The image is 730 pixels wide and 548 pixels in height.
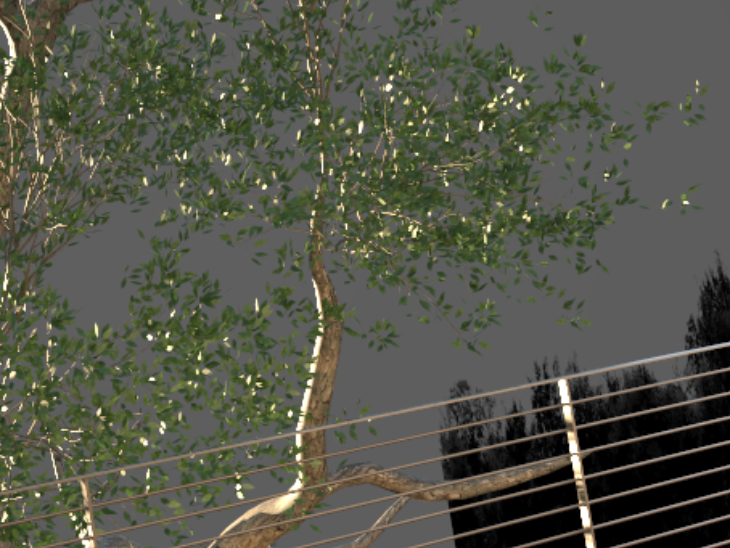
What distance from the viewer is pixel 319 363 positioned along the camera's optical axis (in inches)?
387

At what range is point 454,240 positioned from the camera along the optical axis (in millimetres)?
7293

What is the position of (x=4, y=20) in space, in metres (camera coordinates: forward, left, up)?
(11.31, 2.91, 2.05)

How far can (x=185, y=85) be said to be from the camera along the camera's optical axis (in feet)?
25.4

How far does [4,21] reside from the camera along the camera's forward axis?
1134cm

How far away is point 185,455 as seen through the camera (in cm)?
413

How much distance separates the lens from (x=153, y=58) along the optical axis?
294 inches

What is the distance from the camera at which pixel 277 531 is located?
10.8m

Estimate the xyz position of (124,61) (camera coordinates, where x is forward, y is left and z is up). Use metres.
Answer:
(7.89, 1.35, 1.19)

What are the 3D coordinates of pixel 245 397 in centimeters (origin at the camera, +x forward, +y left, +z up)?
(737, 62, -63)

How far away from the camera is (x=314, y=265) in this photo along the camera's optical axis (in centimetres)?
934

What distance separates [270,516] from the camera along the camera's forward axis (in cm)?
1083
